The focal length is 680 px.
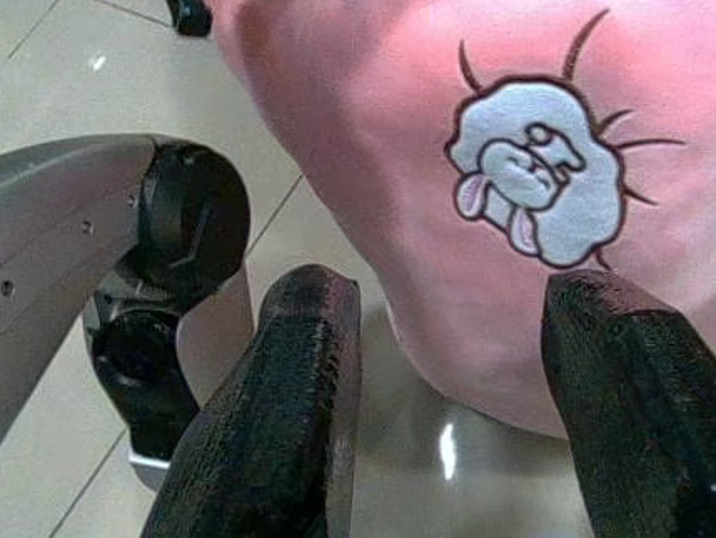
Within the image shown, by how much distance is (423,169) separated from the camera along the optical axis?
289 mm

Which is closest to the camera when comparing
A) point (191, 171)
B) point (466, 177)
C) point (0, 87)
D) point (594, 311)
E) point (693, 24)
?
point (594, 311)

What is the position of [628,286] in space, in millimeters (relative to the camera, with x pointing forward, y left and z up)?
(87, -36, -2)

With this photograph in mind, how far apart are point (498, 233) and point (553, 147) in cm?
5.3

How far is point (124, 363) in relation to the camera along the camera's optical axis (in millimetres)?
407

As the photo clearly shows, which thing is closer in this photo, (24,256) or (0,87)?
(24,256)

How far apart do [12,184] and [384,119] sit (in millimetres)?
157

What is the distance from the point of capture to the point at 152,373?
40.6 cm

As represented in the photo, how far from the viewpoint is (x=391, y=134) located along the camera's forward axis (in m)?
0.281

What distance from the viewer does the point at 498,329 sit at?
1.146 ft

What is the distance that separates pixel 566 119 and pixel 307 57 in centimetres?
10.7

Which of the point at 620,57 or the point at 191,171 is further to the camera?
the point at 191,171

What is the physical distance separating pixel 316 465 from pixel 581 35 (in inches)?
8.15

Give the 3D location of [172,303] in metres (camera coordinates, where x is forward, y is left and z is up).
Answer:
(0.390, 0.104, -0.019)

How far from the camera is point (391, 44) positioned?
0.831ft

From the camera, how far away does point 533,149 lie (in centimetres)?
25.9

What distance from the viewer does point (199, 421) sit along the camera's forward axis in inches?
2.73

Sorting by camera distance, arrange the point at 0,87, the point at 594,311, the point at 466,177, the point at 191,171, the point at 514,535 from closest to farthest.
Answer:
the point at 594,311 < the point at 466,177 < the point at 191,171 < the point at 514,535 < the point at 0,87

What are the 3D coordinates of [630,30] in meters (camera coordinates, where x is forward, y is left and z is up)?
(0.219, -0.092, 0.080)

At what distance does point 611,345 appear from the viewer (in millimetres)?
74

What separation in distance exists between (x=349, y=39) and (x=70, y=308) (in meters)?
0.172

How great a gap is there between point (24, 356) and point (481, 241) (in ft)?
0.653

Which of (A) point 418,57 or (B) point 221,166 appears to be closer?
(A) point 418,57
